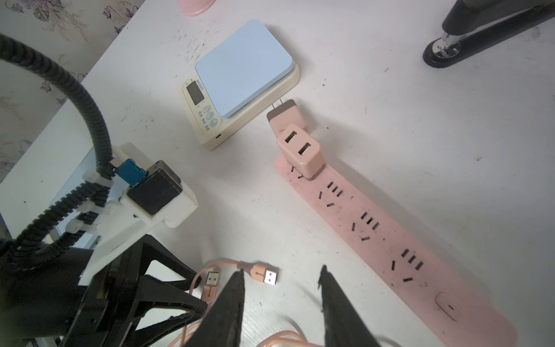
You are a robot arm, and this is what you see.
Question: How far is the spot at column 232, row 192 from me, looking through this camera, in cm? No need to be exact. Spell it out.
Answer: twenty-six centimetres

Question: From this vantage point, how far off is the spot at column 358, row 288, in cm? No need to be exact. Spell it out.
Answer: nineteen centimetres

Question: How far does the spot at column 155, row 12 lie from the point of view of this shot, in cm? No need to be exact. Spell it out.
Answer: forty-seven centimetres

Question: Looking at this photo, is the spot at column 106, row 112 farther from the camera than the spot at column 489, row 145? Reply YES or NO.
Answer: YES

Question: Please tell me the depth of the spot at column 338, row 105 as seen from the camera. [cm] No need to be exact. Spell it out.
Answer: twenty-six centimetres

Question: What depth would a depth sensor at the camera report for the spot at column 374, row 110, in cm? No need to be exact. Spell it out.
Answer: twenty-four centimetres

